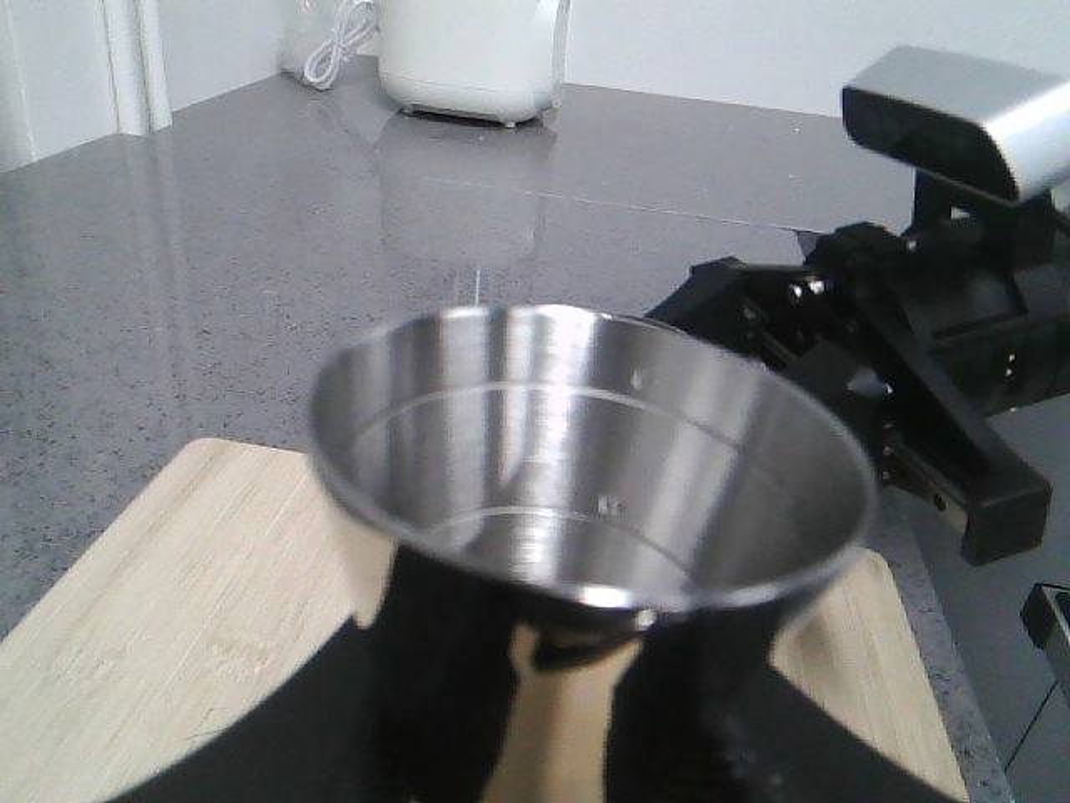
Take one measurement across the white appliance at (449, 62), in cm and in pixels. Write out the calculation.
Physical size ≈ 20.4 cm
Edges: (380, 62), (562, 62)
Size in pixels = 562 − 380 = 182 px
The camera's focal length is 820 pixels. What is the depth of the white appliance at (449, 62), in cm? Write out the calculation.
Distance from the camera = focal length × physical size / size in pixels = 820 × 20.4 / 182 = 91.9 cm
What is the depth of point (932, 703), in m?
0.254
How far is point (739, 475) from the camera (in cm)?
10.3
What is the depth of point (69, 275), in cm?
49.7
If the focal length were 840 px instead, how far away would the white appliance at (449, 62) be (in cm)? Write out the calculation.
Distance from the camera = focal length × physical size / size in pixels = 840 × 20.4 / 182 = 94.2 cm
